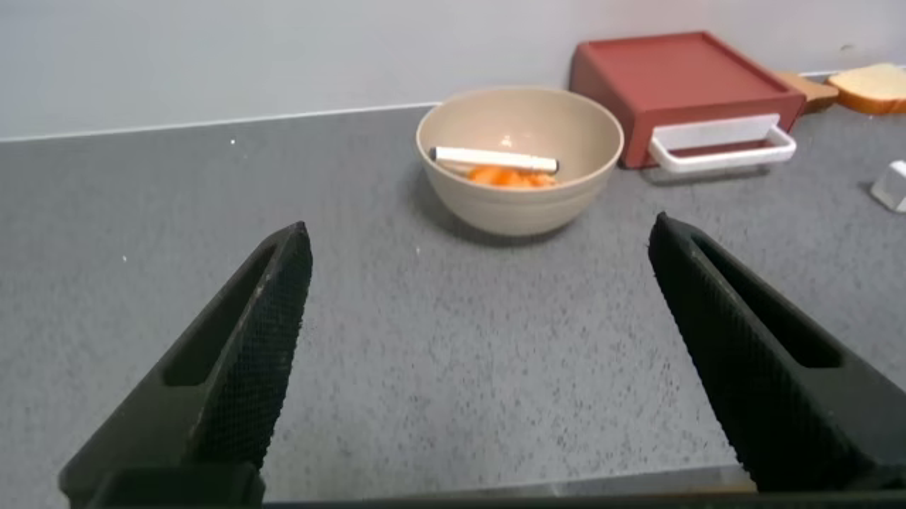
From one end to the other, the handle located at [712, 133] is roughly 15.5 centimeters.
The handle located at [712, 133] appears at a camera distance of 51.3 centimeters.
From the lens, the red box is about 54.3 centimeters away.
